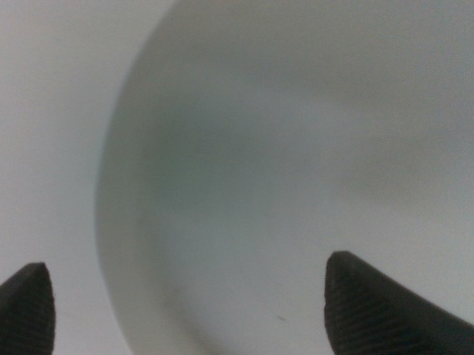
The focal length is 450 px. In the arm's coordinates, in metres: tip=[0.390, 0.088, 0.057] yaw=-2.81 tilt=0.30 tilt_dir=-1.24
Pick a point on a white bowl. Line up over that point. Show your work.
White bowl: pixel (300, 143)
Where the gripper would land: (194, 254)
Offset right in the image ~ 0.037 m
Offset up in the image ~ 0.037 m
Image right, in the arm's axes = (cos(yaw), sin(yaw)) = (cos(-2.81), sin(-2.81)) = (-0.946, -0.326)
Image up, in the arm's axes = (-sin(yaw), cos(yaw)) = (0.326, -0.946)
Move = offset right * image right + offset up * image up = 0.037 * (-0.946, -0.326) + 0.037 * (0.326, -0.946) = (-0.023, -0.047) m
Goal = tip + move = (0.390, 0.088) + (-0.023, -0.047) = (0.367, 0.041) m
Distance to move = sqrt((-0.023)**2 + (-0.047)**2) = 0.052 m
Lined up before moving (within 0.02 m)? 0.052 >= 0.02, so no
